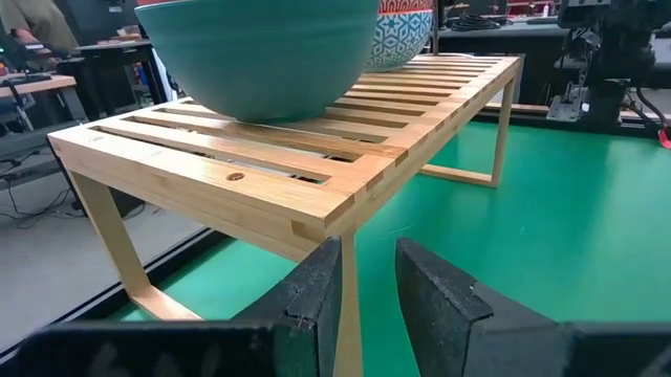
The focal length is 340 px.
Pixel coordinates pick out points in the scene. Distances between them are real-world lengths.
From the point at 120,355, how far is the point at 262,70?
6.71 inches

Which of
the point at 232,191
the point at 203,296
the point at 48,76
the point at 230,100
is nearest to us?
the point at 232,191

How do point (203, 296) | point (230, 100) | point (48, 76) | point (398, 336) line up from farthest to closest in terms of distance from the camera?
point (48, 76) > point (203, 296) > point (398, 336) > point (230, 100)

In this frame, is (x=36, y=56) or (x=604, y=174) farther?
(x=36, y=56)

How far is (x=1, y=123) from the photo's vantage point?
2.226 meters

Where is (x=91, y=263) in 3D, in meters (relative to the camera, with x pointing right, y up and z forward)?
(-1.296, -0.376, 1.766)

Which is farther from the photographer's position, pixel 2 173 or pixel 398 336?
pixel 2 173

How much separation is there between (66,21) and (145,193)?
3.037 m

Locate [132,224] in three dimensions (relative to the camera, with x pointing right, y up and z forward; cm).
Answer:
(-127.3, -20.3, 208.6)

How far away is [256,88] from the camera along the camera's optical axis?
19.1 cm

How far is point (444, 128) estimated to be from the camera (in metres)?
0.212

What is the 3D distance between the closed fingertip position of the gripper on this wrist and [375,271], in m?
0.244

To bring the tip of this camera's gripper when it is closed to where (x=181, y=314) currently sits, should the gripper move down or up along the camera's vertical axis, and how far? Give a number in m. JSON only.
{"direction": "down", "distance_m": 0.091}

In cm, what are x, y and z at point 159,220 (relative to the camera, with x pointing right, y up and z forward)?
(-111.7, -17.9, 211.4)

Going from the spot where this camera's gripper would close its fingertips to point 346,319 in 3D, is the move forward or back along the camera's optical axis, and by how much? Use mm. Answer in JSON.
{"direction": "forward", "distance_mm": 50}

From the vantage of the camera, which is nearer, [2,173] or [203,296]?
[203,296]

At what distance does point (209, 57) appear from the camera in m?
0.175

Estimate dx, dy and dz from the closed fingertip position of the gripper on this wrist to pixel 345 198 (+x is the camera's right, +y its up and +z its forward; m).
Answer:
(-0.007, 0.016, 0.023)

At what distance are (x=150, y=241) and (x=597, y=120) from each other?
6.756 ft

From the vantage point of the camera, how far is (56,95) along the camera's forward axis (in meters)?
2.278

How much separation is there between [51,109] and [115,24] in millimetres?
869

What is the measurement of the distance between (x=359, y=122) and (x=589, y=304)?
9.93 inches

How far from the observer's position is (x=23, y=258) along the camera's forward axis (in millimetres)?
1839

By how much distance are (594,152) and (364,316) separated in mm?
494

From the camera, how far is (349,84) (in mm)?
222

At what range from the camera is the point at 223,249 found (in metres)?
0.399

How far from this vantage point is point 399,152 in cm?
16.7
